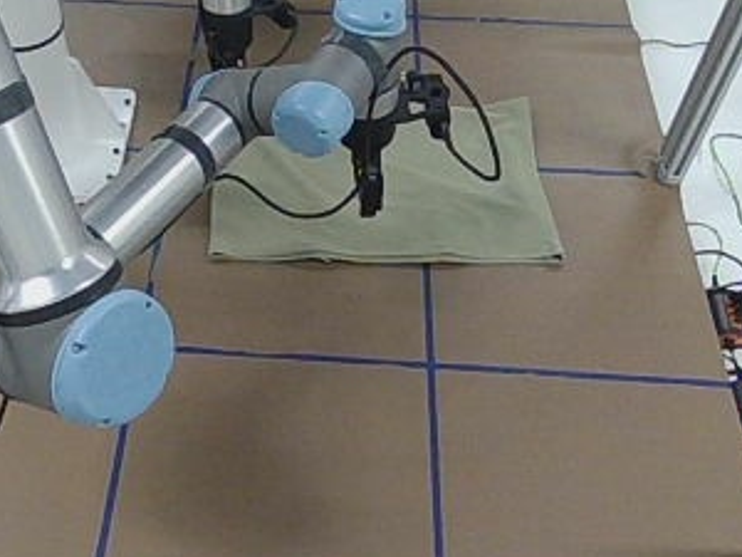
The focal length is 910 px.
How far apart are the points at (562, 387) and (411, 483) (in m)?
0.259
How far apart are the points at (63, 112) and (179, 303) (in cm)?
35.8
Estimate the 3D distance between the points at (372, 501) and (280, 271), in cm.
39.3
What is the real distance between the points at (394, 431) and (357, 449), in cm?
5.6
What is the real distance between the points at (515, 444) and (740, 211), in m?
0.728
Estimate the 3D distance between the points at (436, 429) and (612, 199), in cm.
52.6
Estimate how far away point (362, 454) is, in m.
1.157
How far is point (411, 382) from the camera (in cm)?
122.1
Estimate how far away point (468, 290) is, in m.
1.315
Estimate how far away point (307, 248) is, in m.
1.347
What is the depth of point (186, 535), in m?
1.089
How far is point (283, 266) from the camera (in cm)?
134.1
